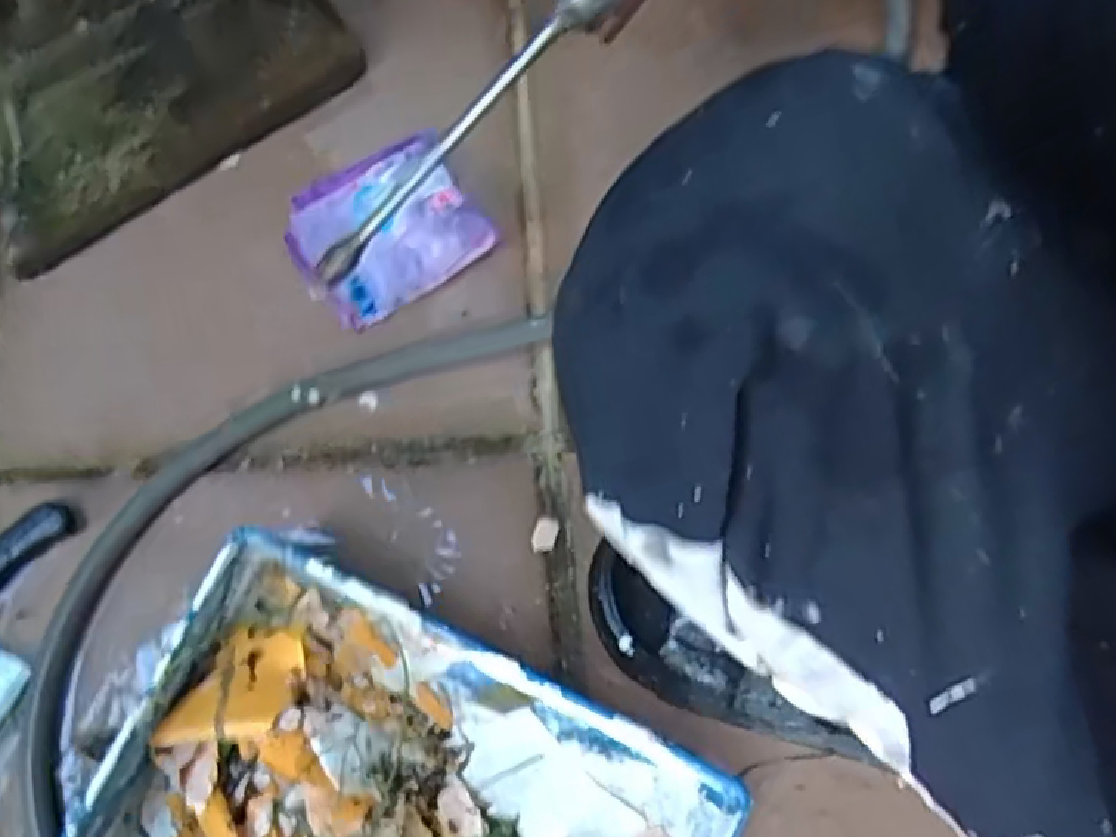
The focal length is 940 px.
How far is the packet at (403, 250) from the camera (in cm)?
69.5
